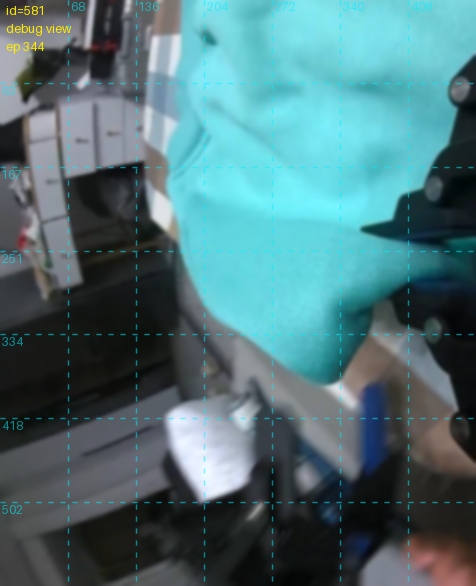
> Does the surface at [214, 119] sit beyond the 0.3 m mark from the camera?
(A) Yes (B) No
(B) No
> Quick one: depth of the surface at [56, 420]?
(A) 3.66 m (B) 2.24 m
(B) 2.24 m
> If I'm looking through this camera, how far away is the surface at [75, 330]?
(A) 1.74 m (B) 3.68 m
(A) 1.74 m
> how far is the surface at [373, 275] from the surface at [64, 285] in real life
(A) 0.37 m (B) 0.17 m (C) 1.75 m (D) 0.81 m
(C) 1.75 m
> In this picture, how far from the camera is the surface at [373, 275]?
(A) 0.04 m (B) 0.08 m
(B) 0.08 m
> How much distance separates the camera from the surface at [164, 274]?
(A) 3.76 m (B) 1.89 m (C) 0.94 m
(B) 1.89 m
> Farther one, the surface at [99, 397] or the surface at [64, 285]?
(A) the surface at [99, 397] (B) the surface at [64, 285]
(A) the surface at [99, 397]
